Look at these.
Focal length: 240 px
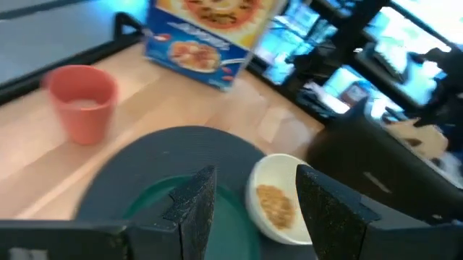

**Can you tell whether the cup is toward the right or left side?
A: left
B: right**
A

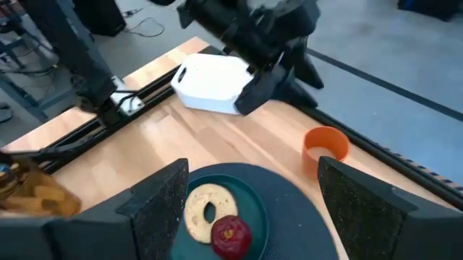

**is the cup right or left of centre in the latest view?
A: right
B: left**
A

